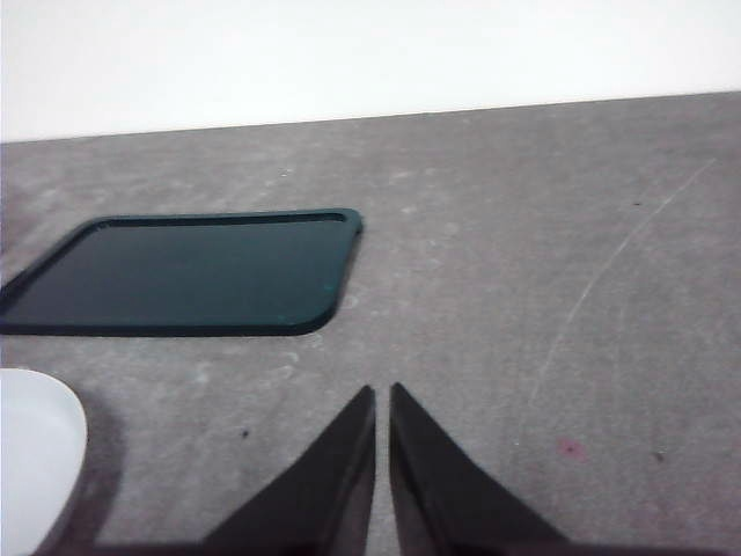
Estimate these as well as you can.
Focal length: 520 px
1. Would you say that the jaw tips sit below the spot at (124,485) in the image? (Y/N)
N
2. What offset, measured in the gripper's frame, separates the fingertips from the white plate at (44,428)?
18.0 cm to the left, 10.5 cm down, 12.8 cm forward
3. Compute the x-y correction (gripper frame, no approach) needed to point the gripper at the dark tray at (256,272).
9.3 cm to the left, 6.7 cm down
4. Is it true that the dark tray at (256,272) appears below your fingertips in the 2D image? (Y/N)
N
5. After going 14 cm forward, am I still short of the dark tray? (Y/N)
Y
